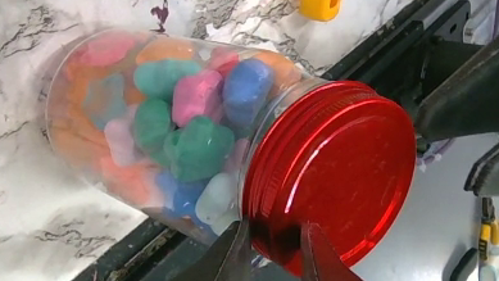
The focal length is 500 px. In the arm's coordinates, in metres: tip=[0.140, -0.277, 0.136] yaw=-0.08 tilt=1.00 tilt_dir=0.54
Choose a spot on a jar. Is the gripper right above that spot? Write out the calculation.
Jar: pixel (207, 134)
Spot straight below the gripper: (275, 232)
Offset right in the image ≈ -0.001 m
Offset up in the image ≈ 0.026 m
Image right, in the arm's axes = (cos(yaw), sin(yaw)) = (cos(-0.08), sin(-0.08)) = (0.997, -0.080)
Image up, in the arm's axes = (-sin(yaw), cos(yaw)) = (0.080, 0.997)
Move = offset right × image right + offset up × image up = -0.001 × (0.997, -0.080) + 0.026 × (0.080, 0.997) = (0.001, 0.026) m
Target = tip + move = (0.140, -0.277) + (0.001, 0.026) = (0.141, -0.251) m
Distance to move = √(0.001² + 0.026²) = 0.026 m
Lined up (within 0.02 m)? 0.026 ≥ 0.02, so no
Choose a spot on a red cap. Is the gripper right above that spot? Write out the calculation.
Red cap: pixel (332, 166)
Spot straight below the gripper: (275, 232)
Offset right in the image ≈ 0.012 m
Offset up in the image ≈ 0.020 m
Image right, in the arm's axes = (cos(yaw), sin(yaw)) = (cos(-0.08), sin(-0.08)) = (0.997, -0.080)
Image up, in the arm's axes = (-sin(yaw), cos(yaw)) = (0.080, 0.997)
Move = offset right × image right + offset up × image up = 0.012 × (0.997, -0.080) + 0.020 × (0.080, 0.997) = (0.014, 0.019) m
Target = tip + move = (0.140, -0.277) + (0.014, 0.019) = (0.154, -0.258) m
Distance to move = √(0.014² + 0.019²) = 0.024 m
Lined up (within 0.02 m)? 0.024 ≥ 0.02, so no
